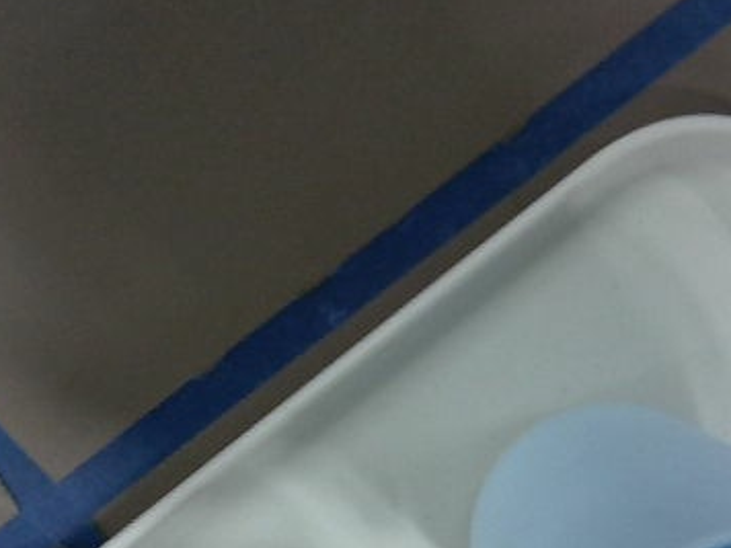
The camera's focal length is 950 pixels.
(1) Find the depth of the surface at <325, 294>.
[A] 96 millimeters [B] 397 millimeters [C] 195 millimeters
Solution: C
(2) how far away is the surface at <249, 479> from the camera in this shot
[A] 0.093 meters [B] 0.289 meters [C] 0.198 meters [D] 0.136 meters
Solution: C
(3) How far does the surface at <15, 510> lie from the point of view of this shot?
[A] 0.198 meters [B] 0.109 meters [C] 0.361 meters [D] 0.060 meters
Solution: A
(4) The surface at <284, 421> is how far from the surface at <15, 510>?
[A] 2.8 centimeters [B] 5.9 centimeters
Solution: B
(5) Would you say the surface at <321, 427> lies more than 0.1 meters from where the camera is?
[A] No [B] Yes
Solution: B
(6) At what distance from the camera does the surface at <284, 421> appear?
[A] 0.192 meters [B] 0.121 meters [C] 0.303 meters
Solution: A
